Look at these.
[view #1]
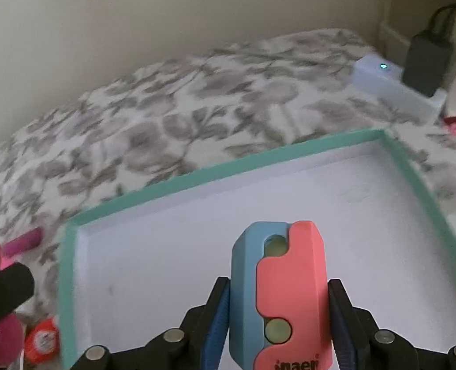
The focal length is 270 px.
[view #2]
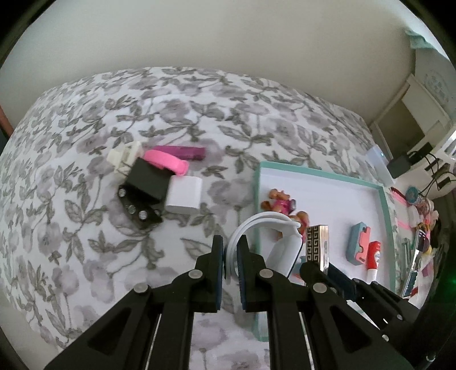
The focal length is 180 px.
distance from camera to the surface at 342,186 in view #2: 278 mm
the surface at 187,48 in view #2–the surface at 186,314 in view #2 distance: 544 mm
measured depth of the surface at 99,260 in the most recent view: 179 mm
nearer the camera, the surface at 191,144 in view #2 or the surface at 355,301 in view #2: the surface at 355,301 in view #2
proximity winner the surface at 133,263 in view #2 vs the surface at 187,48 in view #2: the surface at 133,263 in view #2
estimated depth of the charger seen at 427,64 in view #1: 202 mm
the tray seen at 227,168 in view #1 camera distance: 215 mm
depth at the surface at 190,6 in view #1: 399 mm
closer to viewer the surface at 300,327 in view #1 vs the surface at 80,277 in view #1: the surface at 300,327 in view #1
